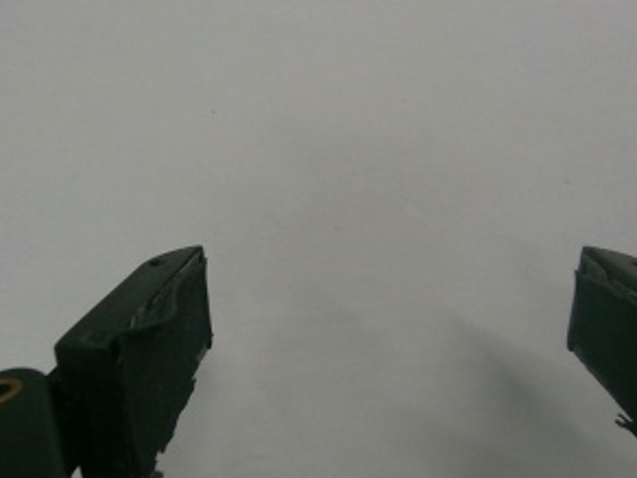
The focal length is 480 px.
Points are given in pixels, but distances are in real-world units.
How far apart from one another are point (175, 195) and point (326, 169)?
0.05m

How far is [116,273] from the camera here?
0.429ft

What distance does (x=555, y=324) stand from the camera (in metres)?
0.12

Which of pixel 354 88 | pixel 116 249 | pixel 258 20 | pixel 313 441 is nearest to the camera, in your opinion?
pixel 313 441

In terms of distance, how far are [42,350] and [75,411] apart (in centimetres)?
6.6

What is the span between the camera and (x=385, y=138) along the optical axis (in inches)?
6.04

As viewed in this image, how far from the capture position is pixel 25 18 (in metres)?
0.19

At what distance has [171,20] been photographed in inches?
7.37

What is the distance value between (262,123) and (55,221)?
0.223ft

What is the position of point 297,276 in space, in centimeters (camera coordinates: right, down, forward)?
(-0.5, 1.0, 12.8)

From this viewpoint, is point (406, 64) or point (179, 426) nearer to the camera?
point (179, 426)

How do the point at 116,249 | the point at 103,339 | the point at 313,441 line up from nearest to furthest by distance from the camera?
the point at 103,339
the point at 313,441
the point at 116,249

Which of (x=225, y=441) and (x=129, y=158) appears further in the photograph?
(x=129, y=158)

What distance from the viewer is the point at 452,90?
6.49 inches

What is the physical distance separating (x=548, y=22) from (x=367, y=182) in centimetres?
11.1

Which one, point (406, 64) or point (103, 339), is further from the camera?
point (406, 64)

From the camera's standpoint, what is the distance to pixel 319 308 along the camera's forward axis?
0.405 feet

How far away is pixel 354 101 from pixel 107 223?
0.09 meters

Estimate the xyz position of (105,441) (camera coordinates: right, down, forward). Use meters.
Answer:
(-0.029, 0.028, 0.066)

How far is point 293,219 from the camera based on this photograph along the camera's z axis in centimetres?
13.8

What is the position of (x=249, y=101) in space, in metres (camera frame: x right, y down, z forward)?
(-0.023, -0.047, 0.163)

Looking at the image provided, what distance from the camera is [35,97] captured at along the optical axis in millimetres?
167
